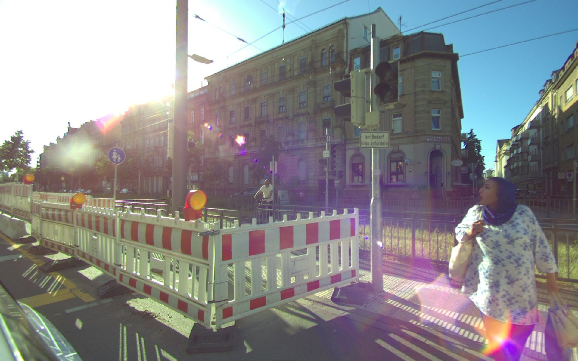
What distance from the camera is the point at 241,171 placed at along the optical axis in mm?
42862

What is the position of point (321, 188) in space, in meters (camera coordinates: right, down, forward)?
(4.22, 1.04, 34.26)

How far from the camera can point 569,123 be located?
3538cm

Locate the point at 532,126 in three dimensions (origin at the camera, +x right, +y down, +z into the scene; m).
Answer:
(41.17, -8.54, 49.78)

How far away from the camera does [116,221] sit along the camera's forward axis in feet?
30.7

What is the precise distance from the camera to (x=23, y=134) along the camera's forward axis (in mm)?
25356

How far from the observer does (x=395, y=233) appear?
9192mm

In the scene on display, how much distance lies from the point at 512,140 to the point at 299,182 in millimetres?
65757

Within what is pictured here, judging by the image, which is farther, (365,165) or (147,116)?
(147,116)

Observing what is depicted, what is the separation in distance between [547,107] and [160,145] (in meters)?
65.0

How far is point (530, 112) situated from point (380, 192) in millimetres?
46037

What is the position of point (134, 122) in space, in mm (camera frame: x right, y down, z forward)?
(-34024, -12535, 67972)

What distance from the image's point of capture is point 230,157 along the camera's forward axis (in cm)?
4428

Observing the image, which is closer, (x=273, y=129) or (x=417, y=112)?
(x=417, y=112)

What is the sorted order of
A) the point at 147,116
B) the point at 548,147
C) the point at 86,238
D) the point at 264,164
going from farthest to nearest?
the point at 147,116
the point at 548,147
the point at 264,164
the point at 86,238

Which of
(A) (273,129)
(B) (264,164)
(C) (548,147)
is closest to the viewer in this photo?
(B) (264,164)

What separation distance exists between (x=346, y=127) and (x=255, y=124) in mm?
13911

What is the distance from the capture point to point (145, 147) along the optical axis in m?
64.3

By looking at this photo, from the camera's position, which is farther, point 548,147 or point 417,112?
point 548,147

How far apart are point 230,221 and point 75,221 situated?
26.0 ft

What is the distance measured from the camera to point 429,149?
1043 inches

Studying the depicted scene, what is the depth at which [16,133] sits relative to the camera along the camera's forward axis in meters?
25.1

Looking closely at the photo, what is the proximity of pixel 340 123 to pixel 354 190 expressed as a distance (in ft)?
23.2
